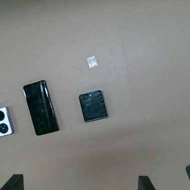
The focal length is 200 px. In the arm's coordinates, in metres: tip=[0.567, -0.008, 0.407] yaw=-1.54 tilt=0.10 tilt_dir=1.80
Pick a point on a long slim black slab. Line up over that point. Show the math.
Long slim black slab: pixel (40, 107)
Where the gripper would land: (104, 112)
Gap right in the picture ≈ -0.189 m
Gap up in the picture ≈ 0.017 m
Picture right, in the arm's axes = (cos(yaw), sin(yaw)) = (cos(-1.54), sin(-1.54)) = (0.031, -1.000)
Picture up, in the arm's axes = (-sin(yaw), cos(yaw)) = (1.000, 0.031)
Move = gap right × picture right + gap up × picture up = -0.189 × (0.031, -1.000) + 0.017 × (1.000, 0.031) = (0.011, 0.190) m
Goal = tip + move = (0.567, -0.008) + (0.011, 0.190) = (0.578, 0.182) m
Length of the move = √(0.011² + 0.190²) = 0.190 m
Lined up before the move (within 0.02 m)? 0.190 ≥ 0.02, so no
